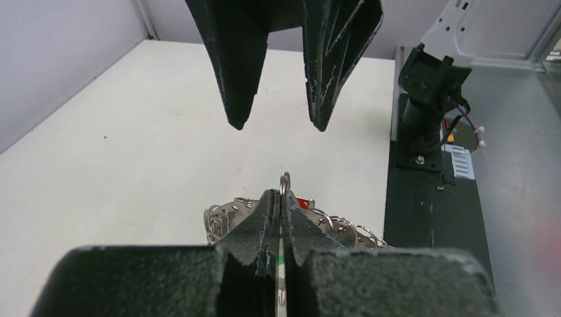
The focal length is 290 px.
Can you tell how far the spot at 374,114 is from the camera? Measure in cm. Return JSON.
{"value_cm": 54.8}
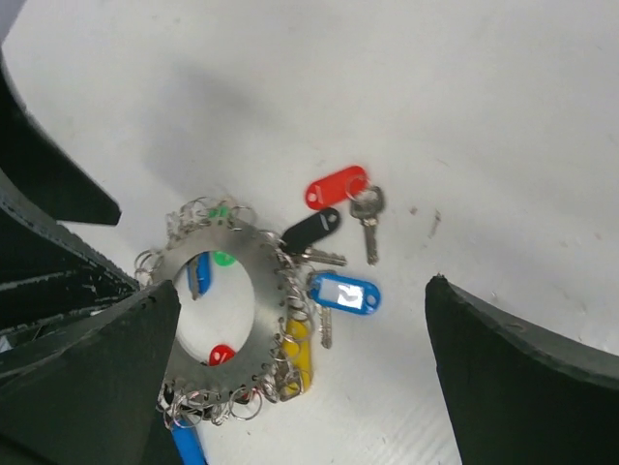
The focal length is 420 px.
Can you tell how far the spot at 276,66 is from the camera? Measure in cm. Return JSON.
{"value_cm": 34.2}
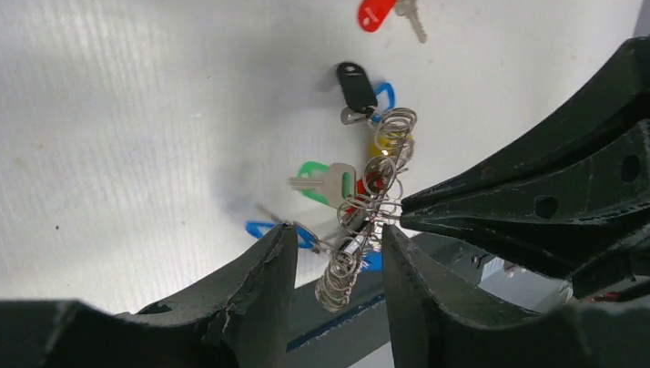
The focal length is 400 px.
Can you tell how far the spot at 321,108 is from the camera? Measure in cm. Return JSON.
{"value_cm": 29.3}
